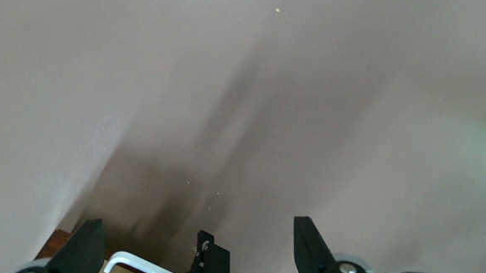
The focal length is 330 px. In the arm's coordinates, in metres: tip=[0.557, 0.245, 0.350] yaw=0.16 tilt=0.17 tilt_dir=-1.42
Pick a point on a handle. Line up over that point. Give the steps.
Handle: pixel (138, 265)
Where the gripper would land: (211, 81)
Offset right in the picture ~ -0.087 m
Offset up in the picture ~ -0.189 m
Picture right, in the arm's axes = (cos(yaw), sin(yaw)) = (cos(0.16), sin(0.16)) = (0.987, 0.159)
Picture up, in the arm's axes = (-sin(yaw), cos(yaw)) = (-0.159, 0.987)
Move = offset right * picture right + offset up * picture up = -0.087 * (0.987, 0.159) + (-0.189) * (-0.159, 0.987) = (-0.056, -0.200) m
Target = tip + move = (0.557, 0.245) + (-0.056, -0.200) = (0.501, 0.045) m
Length of the move = sqrt((-0.056)**2 + (-0.200)**2) = 0.208 m
Lined up before the move (within 0.02 m)? 0.208 >= 0.02, so no
